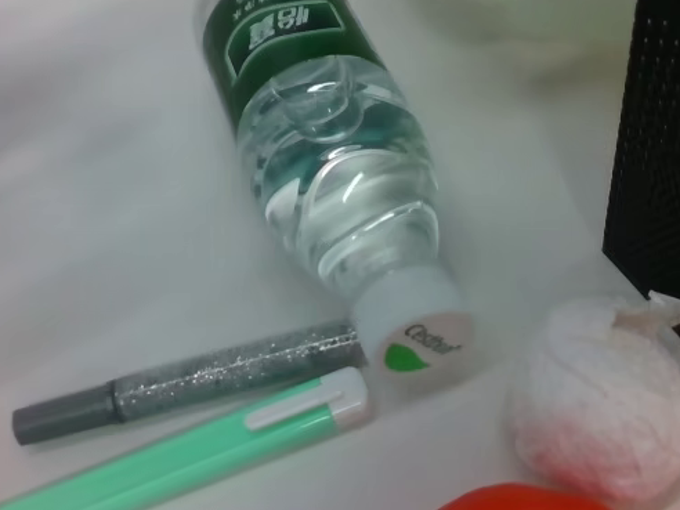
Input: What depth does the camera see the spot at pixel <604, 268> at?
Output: 27.5 centimetres
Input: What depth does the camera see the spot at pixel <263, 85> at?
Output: 26.9 centimetres
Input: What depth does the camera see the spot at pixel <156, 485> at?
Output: 24.7 centimetres
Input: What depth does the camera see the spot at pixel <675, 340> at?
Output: 25.5 centimetres
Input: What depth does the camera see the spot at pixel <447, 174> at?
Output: 30.9 centimetres
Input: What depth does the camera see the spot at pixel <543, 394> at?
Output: 21.9 centimetres
